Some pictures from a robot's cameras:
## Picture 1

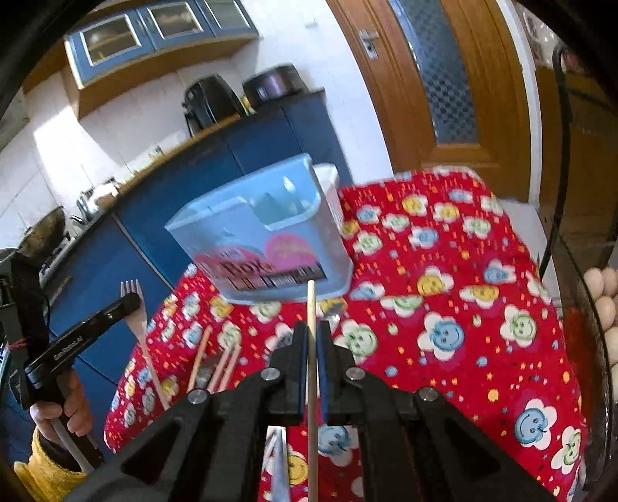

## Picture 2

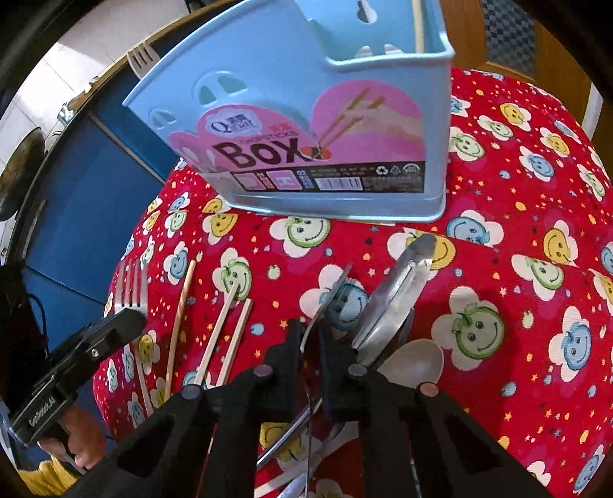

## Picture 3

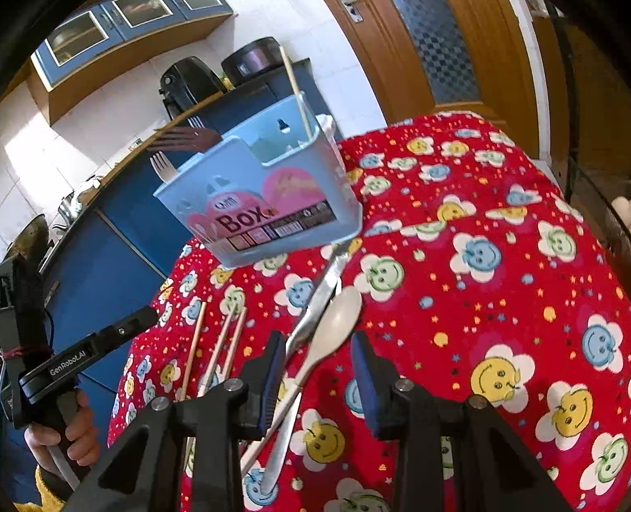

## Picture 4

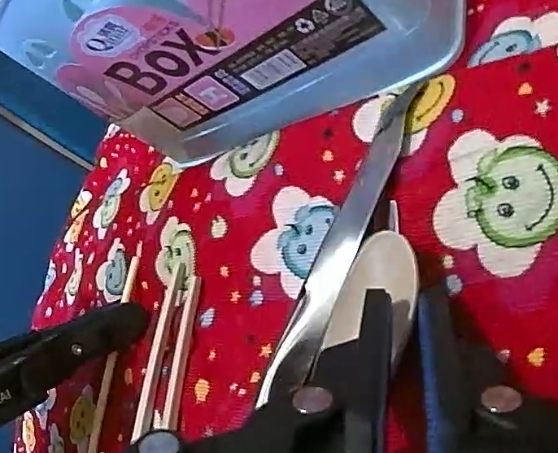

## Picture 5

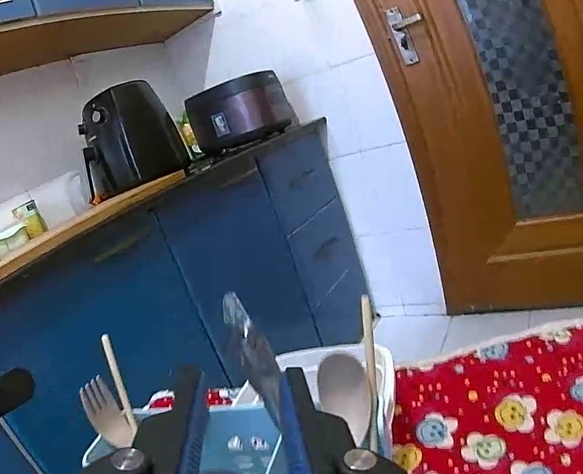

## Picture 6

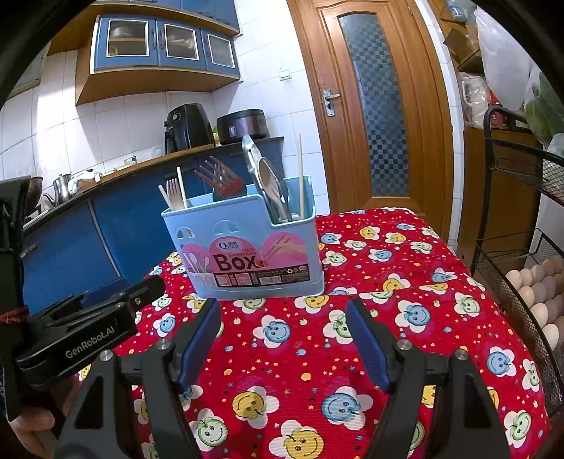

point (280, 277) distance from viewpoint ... 258 mm.
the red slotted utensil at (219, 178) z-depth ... 200 mm.
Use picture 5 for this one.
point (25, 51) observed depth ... 933 mm.
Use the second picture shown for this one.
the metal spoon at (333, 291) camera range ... 125 mm.
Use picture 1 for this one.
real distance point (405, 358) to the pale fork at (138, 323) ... 247 mm.
